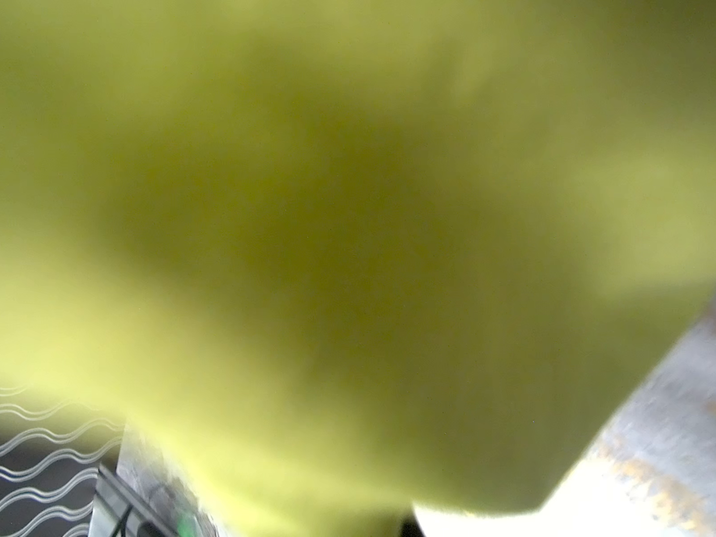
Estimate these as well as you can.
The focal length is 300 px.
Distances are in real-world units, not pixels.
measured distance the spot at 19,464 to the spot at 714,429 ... 804 mm
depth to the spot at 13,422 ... 475 mm
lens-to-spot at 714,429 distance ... 148 mm
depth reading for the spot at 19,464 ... 480 mm
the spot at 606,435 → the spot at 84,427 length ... 746 mm
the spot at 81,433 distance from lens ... 539 mm
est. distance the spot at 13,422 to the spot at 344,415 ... 664 mm
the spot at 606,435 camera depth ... 172 mm
